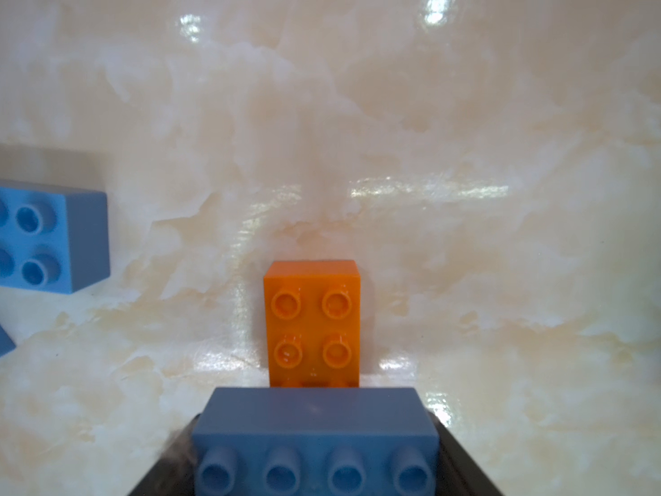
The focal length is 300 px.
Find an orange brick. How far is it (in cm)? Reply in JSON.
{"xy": [311, 322], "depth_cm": 10.1}
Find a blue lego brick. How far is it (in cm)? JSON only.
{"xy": [314, 419], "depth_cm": 8.0}
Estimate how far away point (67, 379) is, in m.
0.132
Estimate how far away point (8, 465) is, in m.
0.143
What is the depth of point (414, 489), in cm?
7.4
